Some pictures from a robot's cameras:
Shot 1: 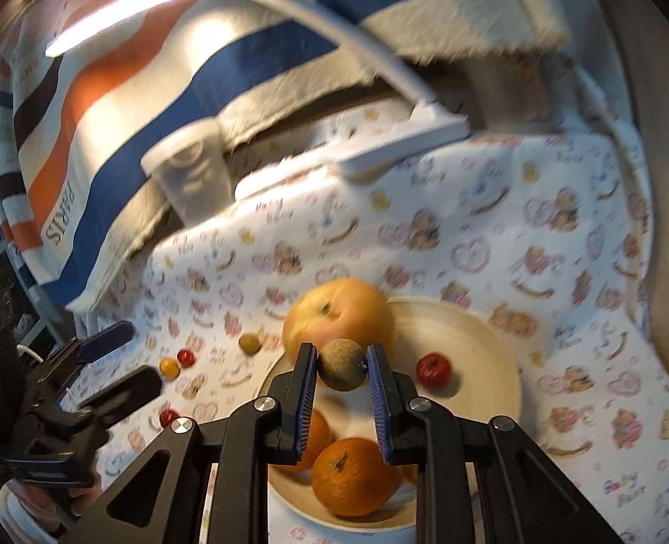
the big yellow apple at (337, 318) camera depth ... 17.4 cm
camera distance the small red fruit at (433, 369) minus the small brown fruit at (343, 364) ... 5.7 cm
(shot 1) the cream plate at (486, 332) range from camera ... 18.4 cm
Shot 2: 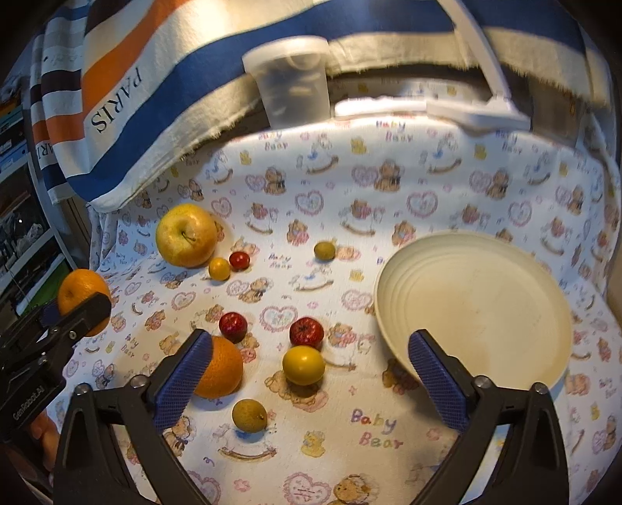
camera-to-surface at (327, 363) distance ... 17.2 cm
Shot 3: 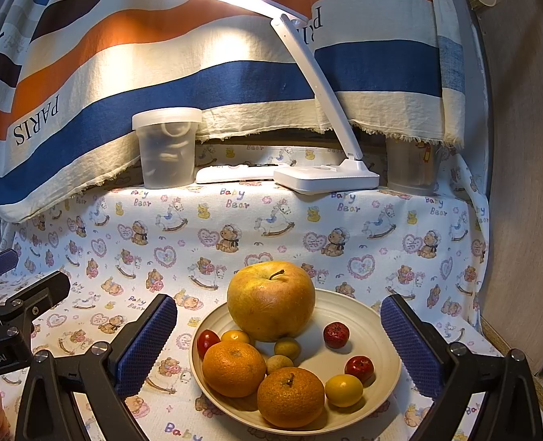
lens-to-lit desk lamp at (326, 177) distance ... 27.2 cm
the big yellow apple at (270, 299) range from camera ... 20.2 cm
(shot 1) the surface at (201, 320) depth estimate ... 35.6 cm
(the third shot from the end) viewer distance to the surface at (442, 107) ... 20.8 cm
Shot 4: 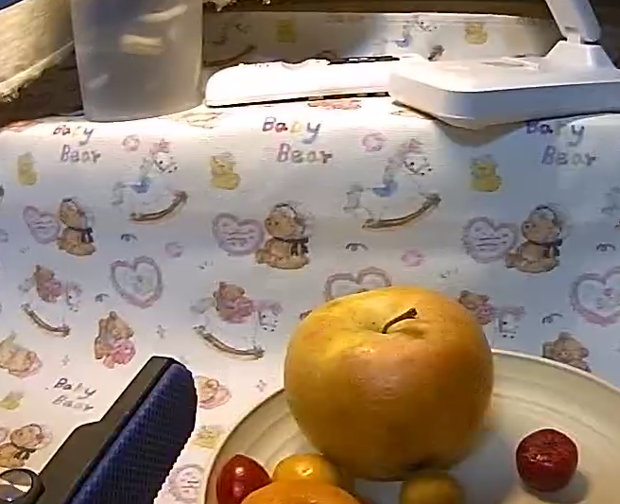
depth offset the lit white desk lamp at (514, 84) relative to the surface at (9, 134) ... -7.2 cm
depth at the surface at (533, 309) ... 29.5 cm
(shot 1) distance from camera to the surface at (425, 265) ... 24.2 cm
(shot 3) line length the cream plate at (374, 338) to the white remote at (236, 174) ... 27.2 cm
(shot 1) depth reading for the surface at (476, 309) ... 23.6 cm
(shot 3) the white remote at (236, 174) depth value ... 33.7 cm
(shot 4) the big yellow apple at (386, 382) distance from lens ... 20.5 cm
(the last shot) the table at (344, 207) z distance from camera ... 29.5 cm
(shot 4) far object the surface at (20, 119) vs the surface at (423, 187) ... the surface at (20, 119)
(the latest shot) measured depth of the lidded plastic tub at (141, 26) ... 30.2 cm
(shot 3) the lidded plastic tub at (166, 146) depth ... 29.6 cm
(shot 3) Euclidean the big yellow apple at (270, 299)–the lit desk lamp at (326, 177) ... 15.0 cm
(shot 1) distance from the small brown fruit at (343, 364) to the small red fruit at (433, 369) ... 9.0 cm
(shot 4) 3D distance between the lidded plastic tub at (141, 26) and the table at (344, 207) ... 15.4 cm
